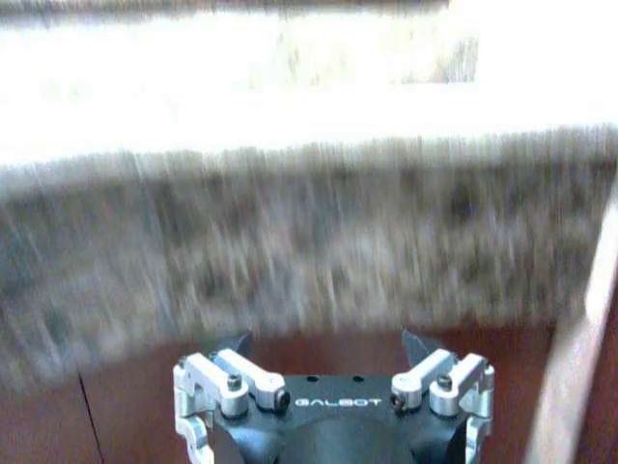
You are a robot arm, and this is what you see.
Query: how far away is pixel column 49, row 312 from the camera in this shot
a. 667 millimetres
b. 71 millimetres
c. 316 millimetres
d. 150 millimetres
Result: c. 316 millimetres
